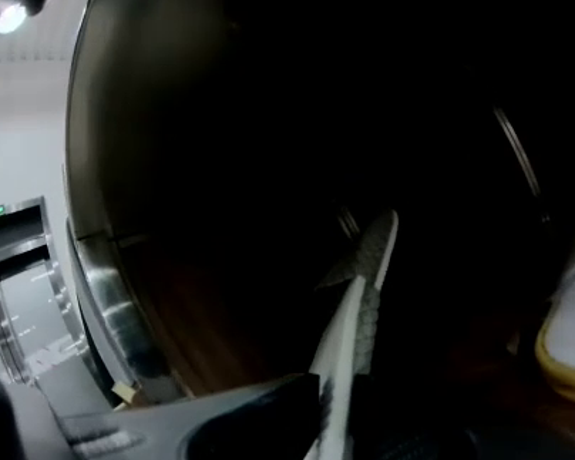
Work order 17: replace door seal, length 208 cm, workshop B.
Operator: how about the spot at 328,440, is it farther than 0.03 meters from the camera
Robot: yep
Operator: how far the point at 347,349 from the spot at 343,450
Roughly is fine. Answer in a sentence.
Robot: I'd say 0.05 meters.
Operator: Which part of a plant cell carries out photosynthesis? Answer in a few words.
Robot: The chloroplast
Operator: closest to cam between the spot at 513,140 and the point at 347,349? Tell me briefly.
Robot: Looks like the point at 347,349.
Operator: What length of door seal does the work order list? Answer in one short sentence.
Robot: The work order lists a door seal length of 208 cm.
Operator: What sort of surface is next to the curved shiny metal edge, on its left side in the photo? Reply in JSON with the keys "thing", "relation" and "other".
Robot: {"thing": "pale wall", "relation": "next to", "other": "curved shiny metal edge"}
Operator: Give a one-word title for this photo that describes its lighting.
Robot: Darkness
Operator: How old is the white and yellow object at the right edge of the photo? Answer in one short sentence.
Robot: The photo doesn't show how old it is, so I can't tell.
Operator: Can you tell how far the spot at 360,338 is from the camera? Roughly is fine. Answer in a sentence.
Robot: I'd say 0.10 meters.
